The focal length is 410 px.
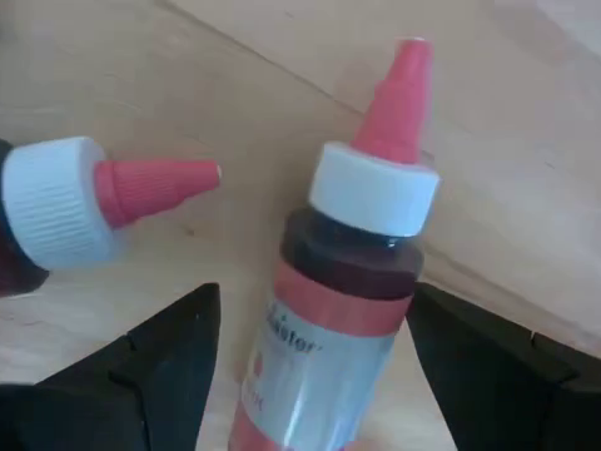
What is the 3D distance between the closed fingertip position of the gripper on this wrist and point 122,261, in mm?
55

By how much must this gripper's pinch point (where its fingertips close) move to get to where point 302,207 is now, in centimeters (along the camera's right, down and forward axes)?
(-0.3, -2.4, 0.5)

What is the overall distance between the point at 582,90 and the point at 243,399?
12.6 cm

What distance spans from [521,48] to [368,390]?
96 millimetres

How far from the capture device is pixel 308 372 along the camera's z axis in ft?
0.308

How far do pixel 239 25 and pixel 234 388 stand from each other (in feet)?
0.361

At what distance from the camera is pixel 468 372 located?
0.263 feet

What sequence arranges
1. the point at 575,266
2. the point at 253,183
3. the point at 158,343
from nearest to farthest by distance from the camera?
the point at 158,343
the point at 253,183
the point at 575,266

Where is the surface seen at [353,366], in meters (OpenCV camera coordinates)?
(0.012, 0.032, 0.094)

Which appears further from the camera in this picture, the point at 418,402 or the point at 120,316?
the point at 418,402

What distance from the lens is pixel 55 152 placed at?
2.98 inches

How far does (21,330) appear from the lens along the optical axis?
0.373 ft

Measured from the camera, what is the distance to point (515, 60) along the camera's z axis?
0.110 meters

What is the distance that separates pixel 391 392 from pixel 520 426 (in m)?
0.087

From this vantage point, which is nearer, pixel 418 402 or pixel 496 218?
pixel 496 218

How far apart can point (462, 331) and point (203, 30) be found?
0.284ft

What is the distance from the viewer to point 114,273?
11.2cm

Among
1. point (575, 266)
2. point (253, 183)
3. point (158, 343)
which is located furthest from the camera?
point (575, 266)

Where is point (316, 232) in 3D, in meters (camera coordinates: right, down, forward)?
(0.003, 0.002, 0.090)

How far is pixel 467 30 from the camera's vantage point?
0.345 ft

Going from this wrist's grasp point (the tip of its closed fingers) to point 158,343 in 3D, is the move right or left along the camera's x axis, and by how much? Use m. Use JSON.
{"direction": "left", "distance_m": 0.028}

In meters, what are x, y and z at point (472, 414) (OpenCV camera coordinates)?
(0.033, 0.036, 0.079)

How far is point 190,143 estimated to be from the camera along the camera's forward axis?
0.103m

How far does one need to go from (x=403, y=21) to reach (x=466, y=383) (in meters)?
0.084

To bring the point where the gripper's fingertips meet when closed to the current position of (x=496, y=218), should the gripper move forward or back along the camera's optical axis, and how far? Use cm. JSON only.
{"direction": "forward", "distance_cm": 1.8}

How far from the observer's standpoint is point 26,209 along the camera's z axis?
7.3 centimetres

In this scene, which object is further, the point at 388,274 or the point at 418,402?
the point at 418,402
